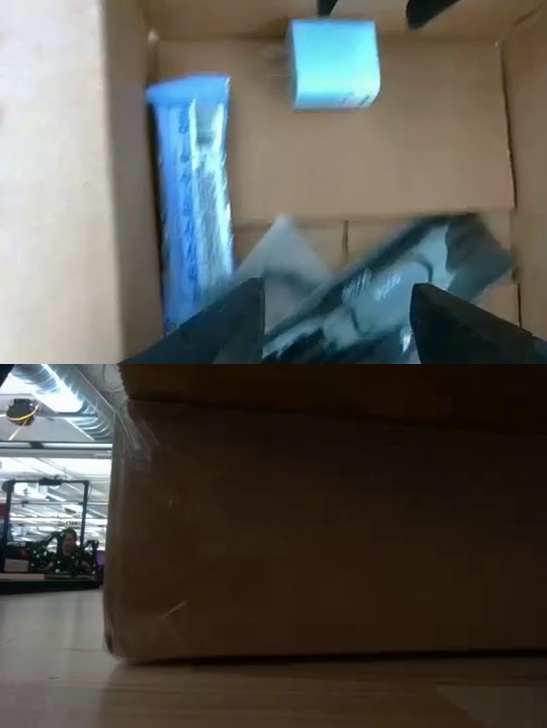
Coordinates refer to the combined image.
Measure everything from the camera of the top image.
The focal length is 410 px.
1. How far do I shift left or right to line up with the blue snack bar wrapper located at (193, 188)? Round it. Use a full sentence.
The TCP must translate sideways to align with the blue snack bar wrapper located at (193, 188), by 6 centimetres to the left.
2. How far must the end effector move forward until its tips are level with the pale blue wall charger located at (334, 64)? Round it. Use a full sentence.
For the fingertips to be even with the pale blue wall charger located at (334, 64), the arm must advance 13 centimetres.
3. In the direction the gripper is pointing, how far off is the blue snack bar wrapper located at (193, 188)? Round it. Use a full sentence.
In the pointing direction, the distance still to close between the jaws and the blue snack bar wrapper located at (193, 188) is 10 centimetres.
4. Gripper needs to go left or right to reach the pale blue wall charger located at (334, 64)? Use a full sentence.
With the gripper as reference, the pale blue wall charger located at (334, 64) sits to the right.
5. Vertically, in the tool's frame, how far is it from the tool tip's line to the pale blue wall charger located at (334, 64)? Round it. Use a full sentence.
In the end effector frame, the vertical misalignment between the approach axis and the pale blue wall charger located at (334, 64) is 6 centimetres up.
